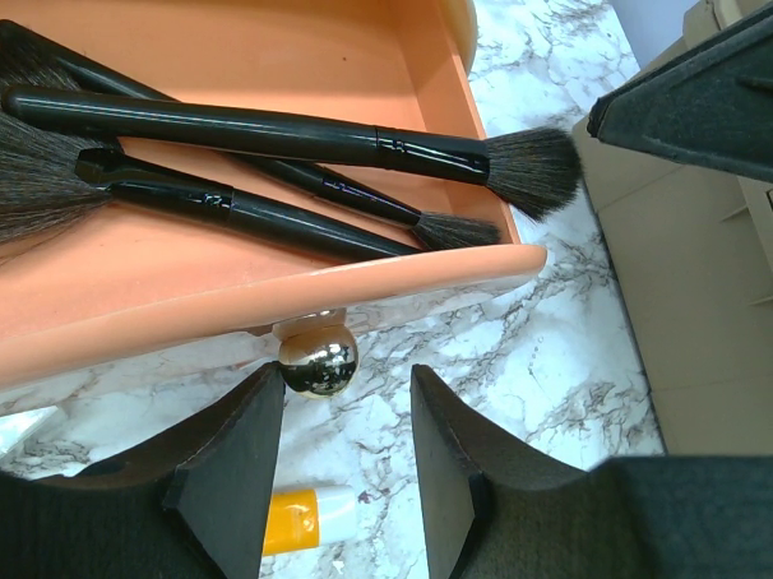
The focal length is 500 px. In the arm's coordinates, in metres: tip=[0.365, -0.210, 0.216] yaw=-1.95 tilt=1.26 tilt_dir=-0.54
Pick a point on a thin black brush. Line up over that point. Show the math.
Thin black brush: at (531, 166)
Going straight down, the gripper lands at: (217, 438)
Error right in the image ~ 0.064 m
Error up in the image ~ 0.080 m
Image right, in the arm's axes = (cos(yaw), sin(yaw)) = (cos(-1.95), sin(-1.95)) = (-0.370, -0.929)
Image up, in the arm's axes = (-sin(yaw), cos(yaw)) = (0.929, -0.370)
Move = error right * image right + error up * image up = 0.064 * (-0.370, -0.929) + 0.080 * (0.929, -0.370) = (0.051, -0.089) m
Goal = tip + move = (0.365, -0.210) + (0.051, -0.089) = (0.416, -0.299) m
Length of the move = sqrt(0.051**2 + (-0.089)**2) = 0.103 m
Lined up before the move (within 0.02 m)? 0.103 >= 0.02, so no
